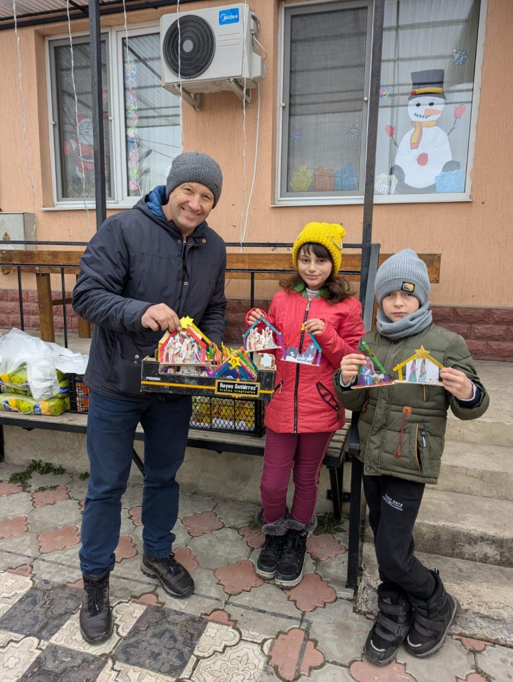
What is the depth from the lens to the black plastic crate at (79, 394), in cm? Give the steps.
Edges: (77, 375), (79, 413)
Physical size across the view ≈ 26.4 cm
Size in pixels = √((79 − 77)² + (413 − 375)²) = 38 px
Focal length ≈ 440 px
Distance from the camera = focal length × physical size / size in pixels = 440 × 26.4 / 38 = 305.7 cm
